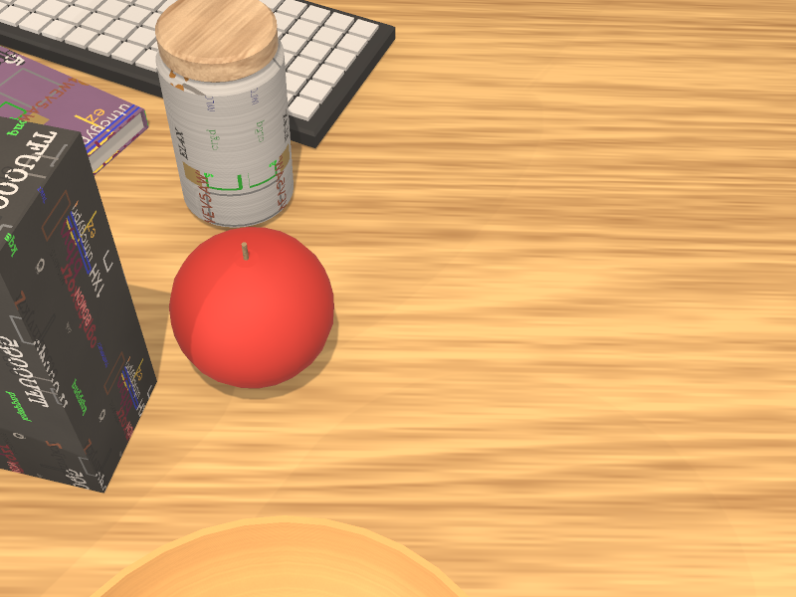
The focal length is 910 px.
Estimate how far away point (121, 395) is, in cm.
43.6
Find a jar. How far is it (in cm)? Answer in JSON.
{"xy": [227, 108], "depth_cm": 47.2}
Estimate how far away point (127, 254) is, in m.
0.533
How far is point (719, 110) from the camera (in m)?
0.634
